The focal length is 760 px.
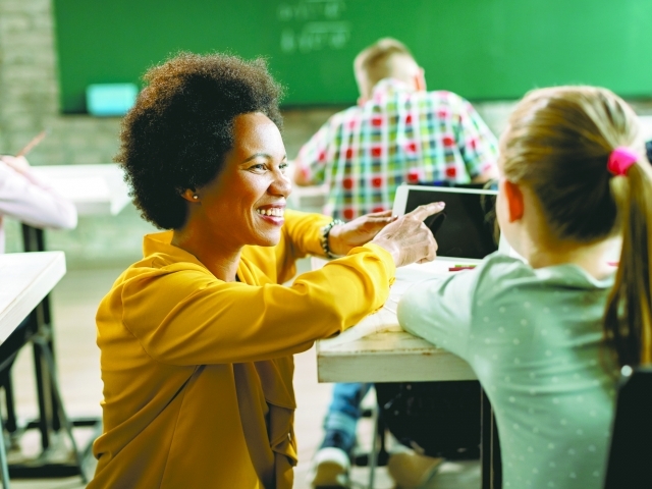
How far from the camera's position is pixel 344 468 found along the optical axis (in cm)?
222

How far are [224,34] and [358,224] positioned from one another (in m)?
3.10

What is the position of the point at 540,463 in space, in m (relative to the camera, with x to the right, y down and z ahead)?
(0.27, 0.27, 0.94)

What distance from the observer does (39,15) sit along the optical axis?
436 cm

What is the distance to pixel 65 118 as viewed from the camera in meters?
4.47

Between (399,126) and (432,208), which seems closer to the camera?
(432,208)

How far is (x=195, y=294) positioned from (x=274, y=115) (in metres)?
0.42

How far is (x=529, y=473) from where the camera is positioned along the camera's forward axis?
96 centimetres

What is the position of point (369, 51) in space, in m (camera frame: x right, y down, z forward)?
(0.17, -0.75, 2.96)

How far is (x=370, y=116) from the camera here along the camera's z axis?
266cm

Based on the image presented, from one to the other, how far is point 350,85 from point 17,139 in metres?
2.01

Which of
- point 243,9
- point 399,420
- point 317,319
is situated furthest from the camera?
point 243,9

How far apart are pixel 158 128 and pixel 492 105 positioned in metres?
3.63

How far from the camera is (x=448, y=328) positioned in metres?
1.05

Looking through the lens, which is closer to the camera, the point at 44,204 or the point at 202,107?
the point at 202,107

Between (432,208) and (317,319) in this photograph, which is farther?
(432,208)

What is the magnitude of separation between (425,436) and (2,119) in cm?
358

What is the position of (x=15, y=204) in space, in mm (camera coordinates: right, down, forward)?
(-898, -116, 2203)

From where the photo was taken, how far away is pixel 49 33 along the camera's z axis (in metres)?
4.38

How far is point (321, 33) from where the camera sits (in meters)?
4.38

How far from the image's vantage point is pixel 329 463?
2.22m

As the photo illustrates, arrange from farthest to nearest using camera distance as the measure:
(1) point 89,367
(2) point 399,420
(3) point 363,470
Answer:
(1) point 89,367 → (3) point 363,470 → (2) point 399,420

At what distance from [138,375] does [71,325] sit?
8.95ft
